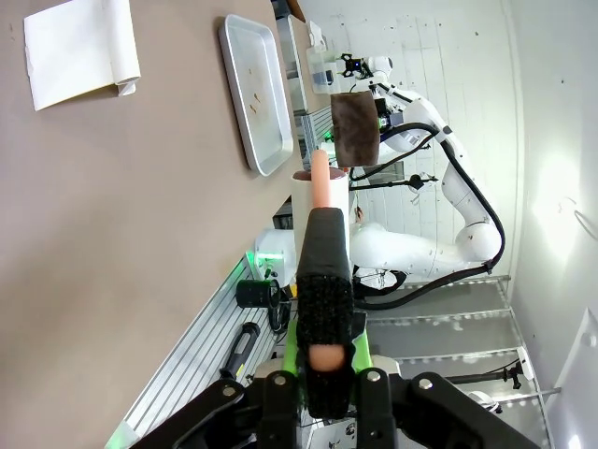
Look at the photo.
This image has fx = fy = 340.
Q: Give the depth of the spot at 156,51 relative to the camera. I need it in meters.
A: 0.412
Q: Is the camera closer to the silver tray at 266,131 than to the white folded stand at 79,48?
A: no
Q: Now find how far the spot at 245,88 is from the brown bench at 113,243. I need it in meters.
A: 0.491
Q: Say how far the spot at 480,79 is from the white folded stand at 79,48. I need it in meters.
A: 3.663
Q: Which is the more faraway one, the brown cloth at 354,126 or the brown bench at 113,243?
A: brown cloth
